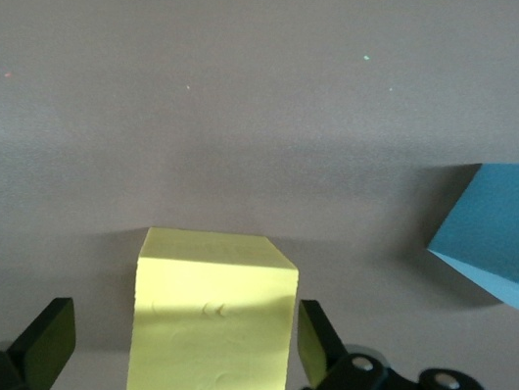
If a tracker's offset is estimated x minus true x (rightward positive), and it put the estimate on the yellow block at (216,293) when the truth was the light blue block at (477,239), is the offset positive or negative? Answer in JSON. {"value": "negative"}
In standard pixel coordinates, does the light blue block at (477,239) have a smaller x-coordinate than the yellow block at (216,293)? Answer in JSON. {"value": "no"}
